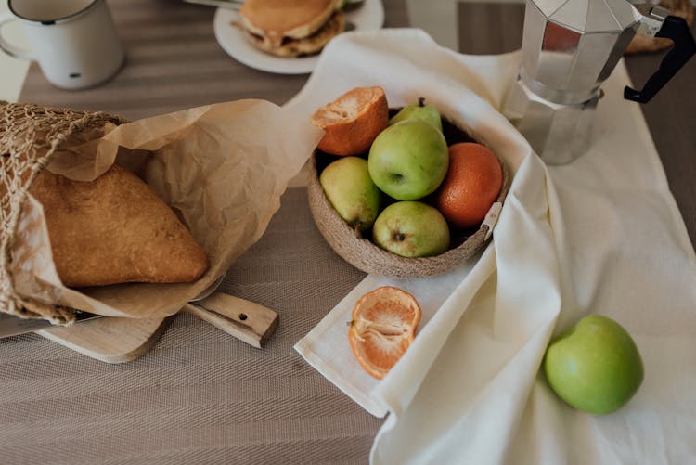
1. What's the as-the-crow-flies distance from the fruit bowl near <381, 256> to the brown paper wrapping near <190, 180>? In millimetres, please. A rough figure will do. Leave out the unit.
184
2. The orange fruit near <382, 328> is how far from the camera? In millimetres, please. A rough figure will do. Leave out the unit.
653
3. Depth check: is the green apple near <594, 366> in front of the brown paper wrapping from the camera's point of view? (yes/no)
yes
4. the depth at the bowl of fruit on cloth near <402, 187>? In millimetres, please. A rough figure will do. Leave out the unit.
660
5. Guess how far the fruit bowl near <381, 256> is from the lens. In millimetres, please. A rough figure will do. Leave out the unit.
648
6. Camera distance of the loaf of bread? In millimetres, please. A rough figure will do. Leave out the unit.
638
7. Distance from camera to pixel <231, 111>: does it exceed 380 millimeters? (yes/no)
yes
